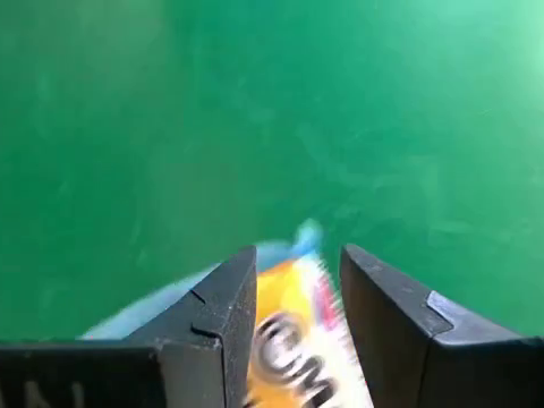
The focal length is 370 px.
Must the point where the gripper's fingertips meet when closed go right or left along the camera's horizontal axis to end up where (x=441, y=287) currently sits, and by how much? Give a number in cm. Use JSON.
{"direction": "right", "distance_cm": 6.6}

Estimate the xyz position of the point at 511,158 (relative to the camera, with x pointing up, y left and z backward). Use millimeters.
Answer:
(23, -120, -184)

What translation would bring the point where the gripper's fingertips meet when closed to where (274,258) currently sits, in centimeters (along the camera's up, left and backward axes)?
(-0.6, 0.9, -5.8)

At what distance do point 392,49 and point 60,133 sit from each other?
180 millimetres

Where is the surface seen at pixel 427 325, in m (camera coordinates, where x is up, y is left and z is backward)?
(-0.020, -0.026, -0.062)

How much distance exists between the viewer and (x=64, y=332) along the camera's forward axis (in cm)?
15.8

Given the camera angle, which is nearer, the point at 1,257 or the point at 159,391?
the point at 159,391

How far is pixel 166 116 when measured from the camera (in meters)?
0.188

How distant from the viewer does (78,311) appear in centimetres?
16.1

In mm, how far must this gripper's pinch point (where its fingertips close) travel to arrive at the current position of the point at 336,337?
40

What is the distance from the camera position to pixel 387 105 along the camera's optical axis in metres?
0.191

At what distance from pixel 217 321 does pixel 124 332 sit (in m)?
0.106

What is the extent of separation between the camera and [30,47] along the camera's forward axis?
0.198m

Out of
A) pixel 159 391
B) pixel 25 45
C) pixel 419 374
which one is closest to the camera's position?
pixel 159 391

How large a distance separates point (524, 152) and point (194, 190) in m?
0.166

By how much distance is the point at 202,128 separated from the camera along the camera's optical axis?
0.610ft

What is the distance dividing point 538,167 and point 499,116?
1.27 inches

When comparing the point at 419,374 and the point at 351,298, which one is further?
the point at 351,298

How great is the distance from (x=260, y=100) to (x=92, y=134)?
86 mm

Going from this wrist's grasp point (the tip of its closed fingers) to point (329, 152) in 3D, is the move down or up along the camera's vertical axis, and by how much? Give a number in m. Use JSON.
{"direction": "up", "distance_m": 0.044}

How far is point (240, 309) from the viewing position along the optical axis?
77 millimetres

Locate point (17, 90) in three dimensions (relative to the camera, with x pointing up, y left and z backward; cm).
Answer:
(6.0, 13.3, -19.1)

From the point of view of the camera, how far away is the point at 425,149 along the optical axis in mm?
185

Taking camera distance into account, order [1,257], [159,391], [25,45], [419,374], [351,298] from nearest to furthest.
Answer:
[159,391] → [419,374] → [351,298] → [1,257] → [25,45]

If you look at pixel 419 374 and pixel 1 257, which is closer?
pixel 419 374

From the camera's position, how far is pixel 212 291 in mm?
76

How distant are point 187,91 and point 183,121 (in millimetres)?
18
